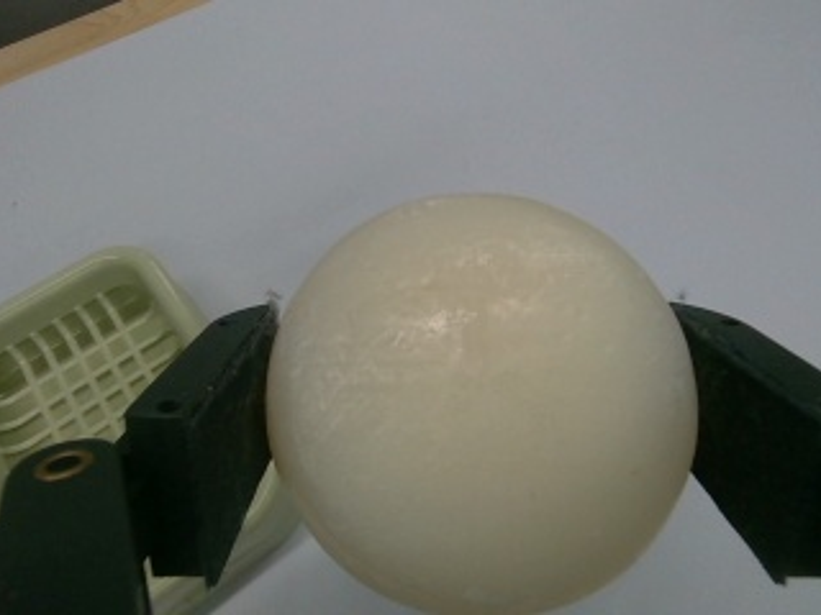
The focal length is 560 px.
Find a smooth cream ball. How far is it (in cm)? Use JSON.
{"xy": [483, 398], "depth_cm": 7.2}
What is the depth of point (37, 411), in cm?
19.3
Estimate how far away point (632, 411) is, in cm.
7.4
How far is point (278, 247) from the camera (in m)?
0.244
